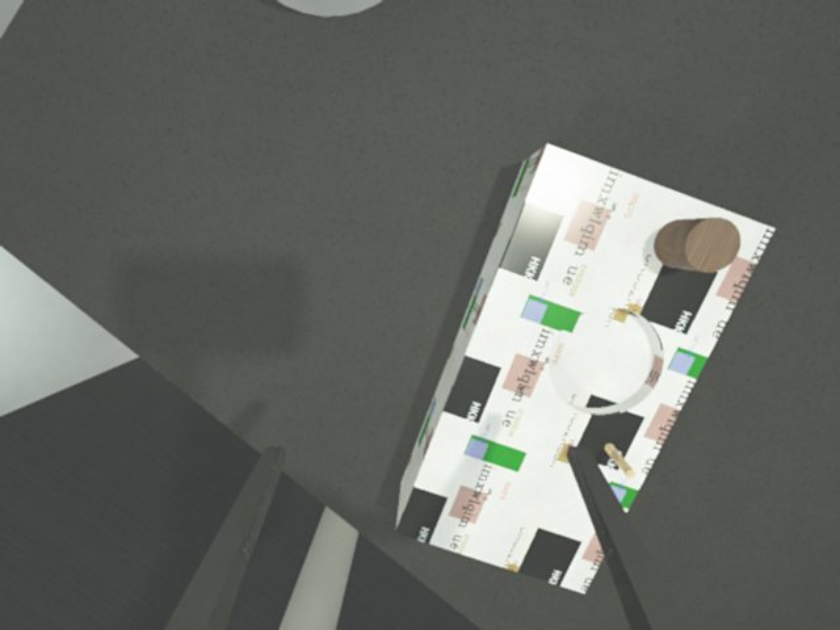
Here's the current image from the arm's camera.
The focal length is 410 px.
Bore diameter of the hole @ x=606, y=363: 53 millimeters
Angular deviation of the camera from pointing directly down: 12 degrees
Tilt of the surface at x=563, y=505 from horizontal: 0 degrees
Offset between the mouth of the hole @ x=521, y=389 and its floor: 3 millimeters
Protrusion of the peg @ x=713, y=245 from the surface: 22 millimeters
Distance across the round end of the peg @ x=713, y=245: 21 millimeters
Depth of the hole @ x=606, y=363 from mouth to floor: 8 millimeters
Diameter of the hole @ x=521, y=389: 5 millimeters
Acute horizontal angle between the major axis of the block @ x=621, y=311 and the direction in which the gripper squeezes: 70 degrees
